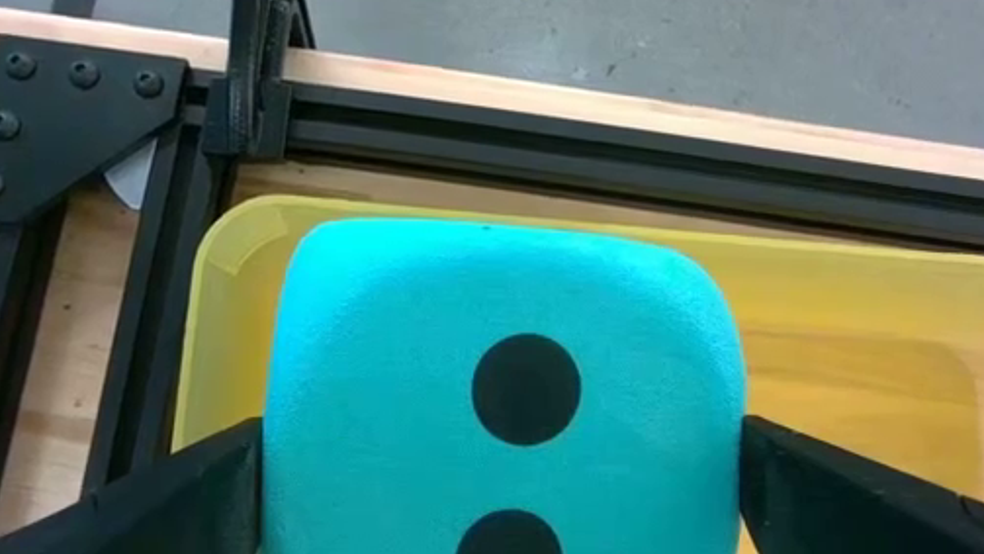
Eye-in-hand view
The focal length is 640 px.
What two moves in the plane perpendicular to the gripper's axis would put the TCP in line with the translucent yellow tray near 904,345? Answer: right by 0.147 meters, then down by 0.024 meters
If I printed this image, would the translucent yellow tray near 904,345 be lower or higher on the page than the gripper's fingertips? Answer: higher
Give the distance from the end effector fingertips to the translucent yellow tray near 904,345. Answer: around 0.182 meters
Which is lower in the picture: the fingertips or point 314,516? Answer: point 314,516
